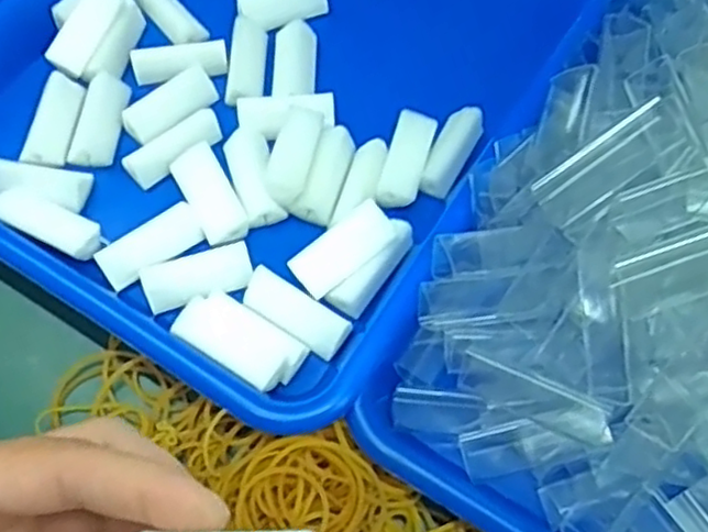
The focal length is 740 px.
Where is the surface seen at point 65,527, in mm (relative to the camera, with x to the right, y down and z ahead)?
(-85, 77, 218)

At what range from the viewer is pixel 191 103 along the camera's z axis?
0.355 meters

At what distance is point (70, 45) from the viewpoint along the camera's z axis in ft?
1.170

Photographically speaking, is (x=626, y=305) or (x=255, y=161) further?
(x=255, y=161)

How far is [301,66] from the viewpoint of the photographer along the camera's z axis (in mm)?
382

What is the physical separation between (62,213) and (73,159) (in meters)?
0.035

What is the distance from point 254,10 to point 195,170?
0.104m

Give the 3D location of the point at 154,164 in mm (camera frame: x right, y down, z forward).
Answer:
(-91, -47, 340)

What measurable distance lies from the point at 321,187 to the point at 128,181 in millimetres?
91

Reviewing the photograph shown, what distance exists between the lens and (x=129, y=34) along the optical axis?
0.370 meters

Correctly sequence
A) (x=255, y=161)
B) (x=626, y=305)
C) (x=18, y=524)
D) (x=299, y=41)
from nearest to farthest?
(x=18, y=524)
(x=626, y=305)
(x=255, y=161)
(x=299, y=41)

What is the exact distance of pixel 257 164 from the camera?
33.0cm

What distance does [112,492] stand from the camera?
18.2cm

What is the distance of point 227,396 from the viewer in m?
0.281

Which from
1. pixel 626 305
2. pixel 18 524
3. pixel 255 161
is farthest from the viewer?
pixel 255 161

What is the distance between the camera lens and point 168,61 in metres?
0.361

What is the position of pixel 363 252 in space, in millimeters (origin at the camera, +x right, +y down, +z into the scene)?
(4, -6, 315)

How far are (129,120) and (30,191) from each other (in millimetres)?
55

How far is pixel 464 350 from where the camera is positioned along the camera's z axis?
0.299 m

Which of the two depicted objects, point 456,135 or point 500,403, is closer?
point 500,403

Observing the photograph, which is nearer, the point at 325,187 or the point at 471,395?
the point at 471,395

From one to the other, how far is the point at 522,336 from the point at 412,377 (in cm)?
4.7

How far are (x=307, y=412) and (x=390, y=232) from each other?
0.279 ft
